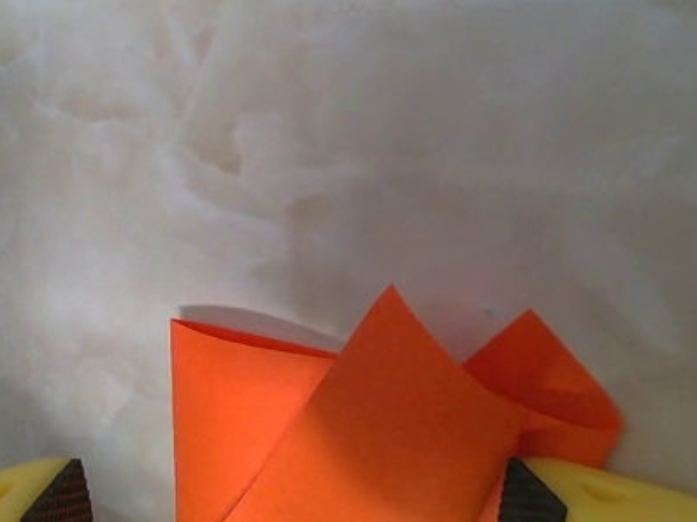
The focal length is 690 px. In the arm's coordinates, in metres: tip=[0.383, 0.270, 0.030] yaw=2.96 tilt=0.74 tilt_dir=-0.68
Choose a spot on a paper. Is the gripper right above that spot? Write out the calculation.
Paper: pixel (337, 487)
Going straight down, the gripper lands at: (353, 456)
Error right in the image ≈ -0.003 m
Error up in the image ≈ -0.006 m
Image right, in the arm's axes = (cos(yaw), sin(yaw)) = (cos(2.96), sin(2.96)) = (-0.984, 0.181)
Image up, in the arm's axes = (-sin(yaw), cos(yaw)) = (-0.181, -0.984)
Move = error right × image right + error up × image up = -0.003 × (-0.984, 0.181) + (-0.006) × (-0.181, -0.984) = (0.004, 0.005) m
New position = tip + move = (0.383, 0.270) + (0.004, 0.005) = (0.387, 0.275) m
Length of the move = √(0.004² + 0.005²) = 0.006 m
Lined up (within 0.02 m)? 0.006 < 0.02, so yes
